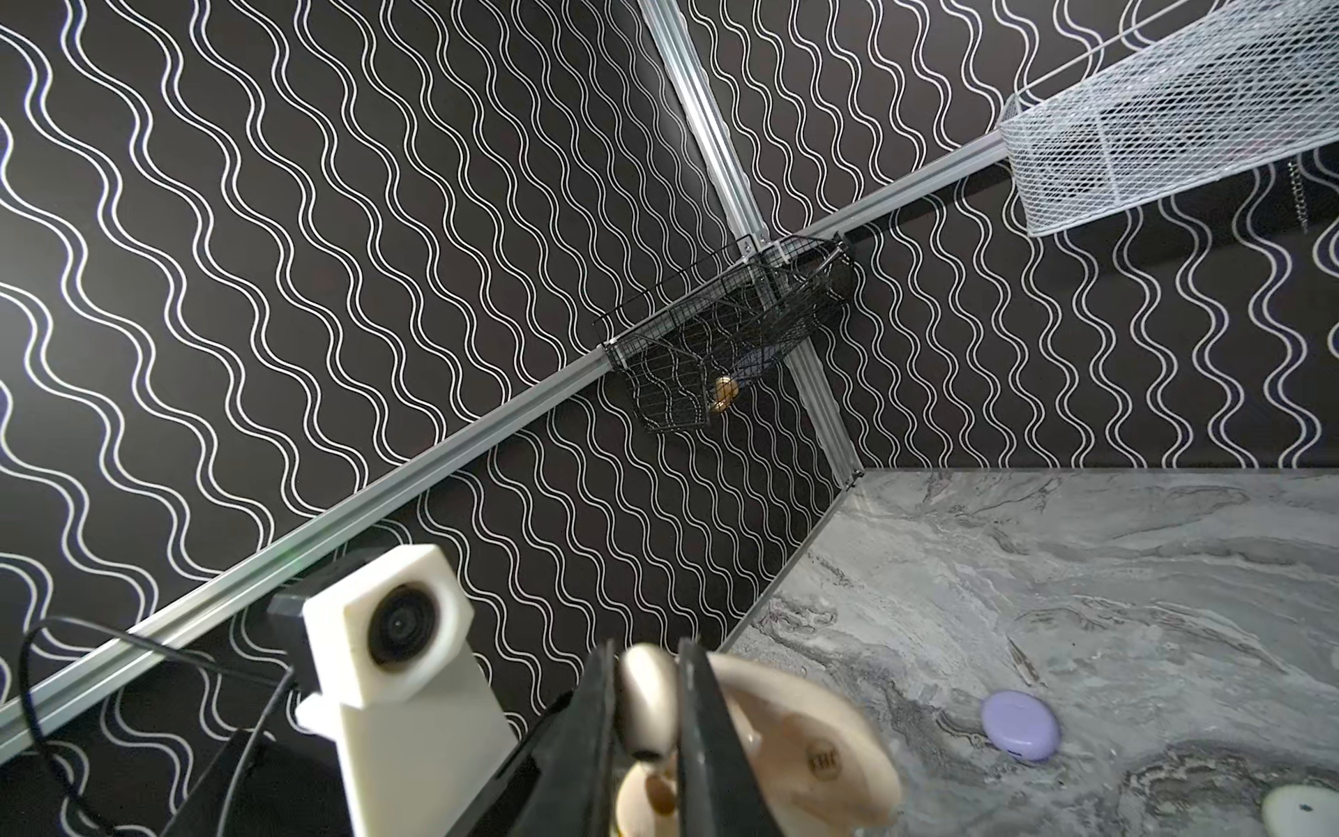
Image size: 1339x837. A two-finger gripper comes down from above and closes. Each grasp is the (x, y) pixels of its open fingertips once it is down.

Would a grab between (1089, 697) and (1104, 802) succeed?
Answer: No

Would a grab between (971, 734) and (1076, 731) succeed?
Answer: Yes

